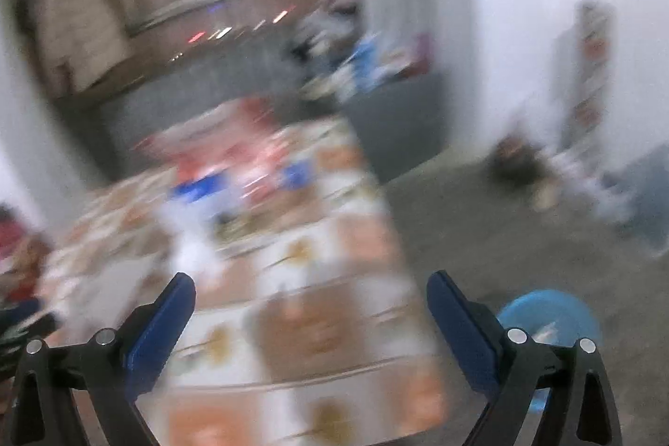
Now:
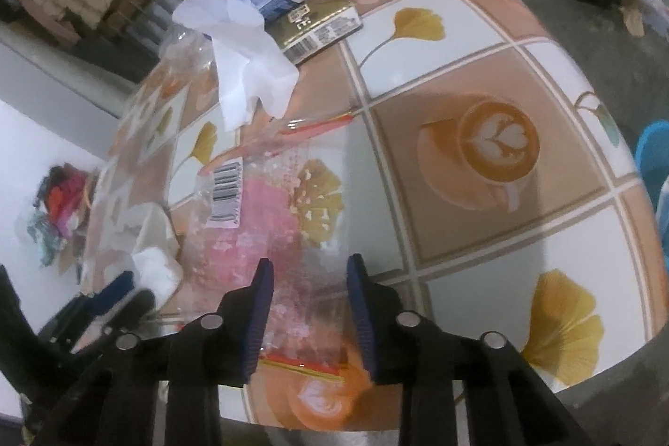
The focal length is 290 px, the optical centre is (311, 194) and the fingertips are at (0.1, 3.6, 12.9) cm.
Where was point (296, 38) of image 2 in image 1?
[229, 243]
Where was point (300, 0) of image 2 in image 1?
[238, 215]
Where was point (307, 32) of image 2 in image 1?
[237, 241]
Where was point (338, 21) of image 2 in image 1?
[258, 238]
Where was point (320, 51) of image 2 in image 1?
[242, 254]
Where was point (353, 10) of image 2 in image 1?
[270, 232]
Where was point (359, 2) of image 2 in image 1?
[277, 221]
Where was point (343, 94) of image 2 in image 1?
[247, 290]
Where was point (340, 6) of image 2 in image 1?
[263, 226]
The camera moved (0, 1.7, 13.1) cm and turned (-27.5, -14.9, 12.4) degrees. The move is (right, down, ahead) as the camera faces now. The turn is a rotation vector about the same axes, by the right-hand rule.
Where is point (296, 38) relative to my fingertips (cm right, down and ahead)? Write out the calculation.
Same point in image 1: (229, 243)
Lens distortion: too large to triangulate
Depth: about 18.8 cm
Right of the camera: about -1.0 cm
Down from the camera: about -11.3 cm
From the fingertips = (right, down, depth) - fingertips = (-1.0, -11.3, 18.8) - (0.1, 3.6, 12.9) = (-1.1, -14.9, 5.9) cm
Would closing now pinch that exact spot? no
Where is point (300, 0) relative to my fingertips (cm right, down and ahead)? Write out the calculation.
Same point in image 1: (238, 215)
Lens distortion: too large to triangulate
Depth: about 20.9 cm
Right of the camera: about -0.9 cm
Down from the camera: about -16.7 cm
From the fingertips = (right, down, depth) - fingertips = (-0.9, -16.7, 20.9) - (0.1, 3.6, 12.9) = (-1.0, -20.3, 8.0) cm
Would closing now pinch that exact spot? no
